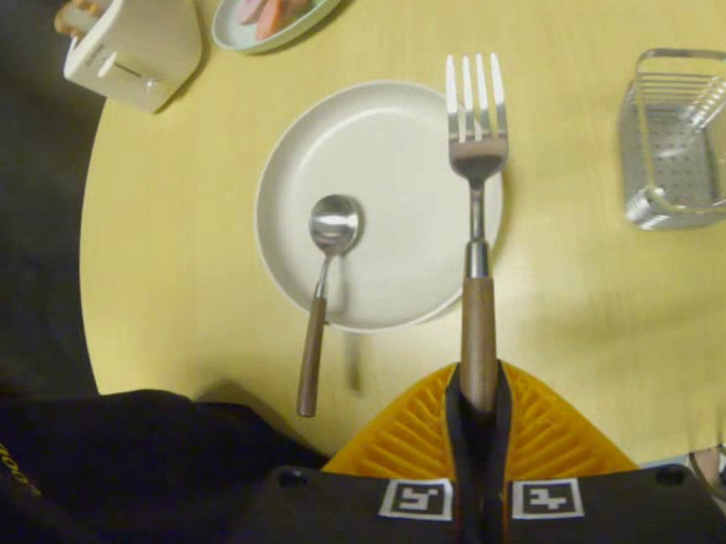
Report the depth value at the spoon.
12.5 inches
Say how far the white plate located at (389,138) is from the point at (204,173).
9.0 inches
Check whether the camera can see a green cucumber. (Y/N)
N
